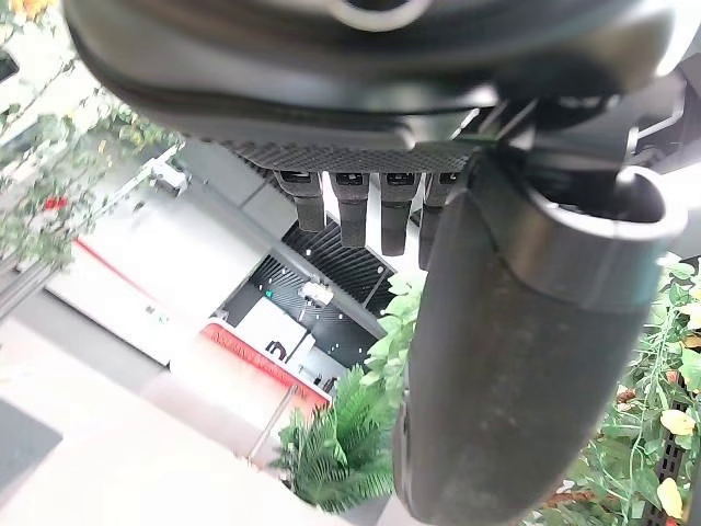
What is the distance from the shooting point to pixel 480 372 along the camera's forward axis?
6.3 cm

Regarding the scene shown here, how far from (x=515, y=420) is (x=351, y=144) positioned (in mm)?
60

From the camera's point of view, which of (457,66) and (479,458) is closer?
(457,66)

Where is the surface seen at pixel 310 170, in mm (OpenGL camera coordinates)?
(-15, 28, -87)

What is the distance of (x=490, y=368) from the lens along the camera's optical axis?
6.2cm

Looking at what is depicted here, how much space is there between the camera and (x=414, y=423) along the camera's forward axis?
8.0 centimetres

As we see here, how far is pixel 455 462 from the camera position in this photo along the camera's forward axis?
75 mm

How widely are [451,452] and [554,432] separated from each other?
0.02 metres

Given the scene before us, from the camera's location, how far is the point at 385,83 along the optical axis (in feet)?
0.15

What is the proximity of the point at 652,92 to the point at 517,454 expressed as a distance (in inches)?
2.64

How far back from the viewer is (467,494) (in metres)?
0.08

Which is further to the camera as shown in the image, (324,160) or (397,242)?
(397,242)

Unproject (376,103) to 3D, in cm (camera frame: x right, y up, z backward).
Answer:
(0.1, 2.5, -4.8)

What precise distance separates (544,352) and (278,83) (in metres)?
0.06

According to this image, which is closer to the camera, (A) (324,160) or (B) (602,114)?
(B) (602,114)

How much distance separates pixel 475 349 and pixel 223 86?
59 millimetres

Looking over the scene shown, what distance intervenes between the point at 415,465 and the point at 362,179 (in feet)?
0.35

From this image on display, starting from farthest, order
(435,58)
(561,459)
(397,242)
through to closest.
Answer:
(397,242) → (561,459) → (435,58)

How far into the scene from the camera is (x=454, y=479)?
7.8cm

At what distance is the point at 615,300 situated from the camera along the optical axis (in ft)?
0.17

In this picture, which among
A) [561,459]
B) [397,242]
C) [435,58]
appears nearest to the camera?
[435,58]

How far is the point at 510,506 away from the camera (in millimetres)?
77

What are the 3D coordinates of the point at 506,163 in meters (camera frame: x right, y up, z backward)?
(0.022, 0.018, -0.053)
